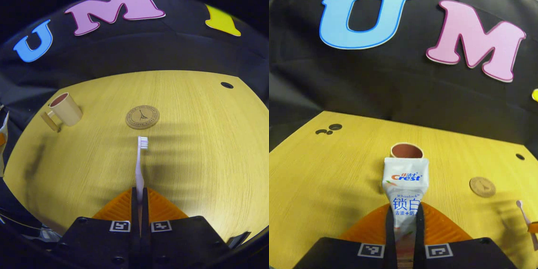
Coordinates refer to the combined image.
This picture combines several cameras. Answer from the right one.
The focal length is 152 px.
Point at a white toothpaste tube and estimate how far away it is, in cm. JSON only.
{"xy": [405, 187], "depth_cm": 13.0}
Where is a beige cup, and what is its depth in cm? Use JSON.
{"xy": [406, 151], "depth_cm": 35.8}
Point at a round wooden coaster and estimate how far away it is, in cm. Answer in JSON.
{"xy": [482, 186], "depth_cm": 37.5}
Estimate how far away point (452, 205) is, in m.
0.318
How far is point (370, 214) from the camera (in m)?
0.110
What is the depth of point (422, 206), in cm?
12.5
